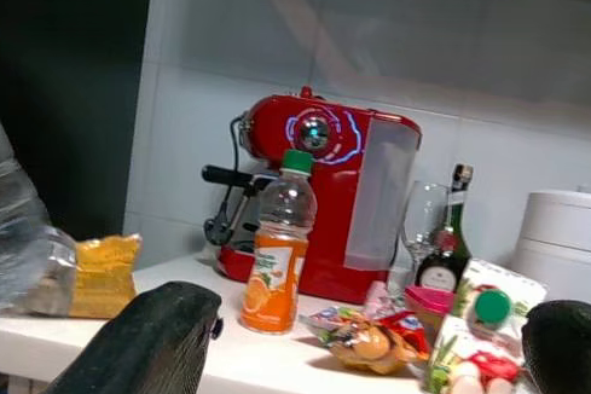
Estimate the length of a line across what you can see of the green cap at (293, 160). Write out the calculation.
True span ≈ 3.0 cm
Opposite edges: (283, 158), (311, 165)
Span in the image = sqrt((311 - 283)^2 + (165 - 158)^2) = 29 px
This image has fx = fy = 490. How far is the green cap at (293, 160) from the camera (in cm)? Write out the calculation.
Depth = focal length * true span / span in the image = 490 * 3.0 / 29 = 50.7 cm
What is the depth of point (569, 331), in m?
0.086
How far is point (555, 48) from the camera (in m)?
0.868
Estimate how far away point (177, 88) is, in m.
0.898
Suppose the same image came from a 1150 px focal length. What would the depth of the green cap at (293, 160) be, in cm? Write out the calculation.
Depth = focal length * true span / span in the image = 1150 * 3.0 / 29 = 119.0 cm
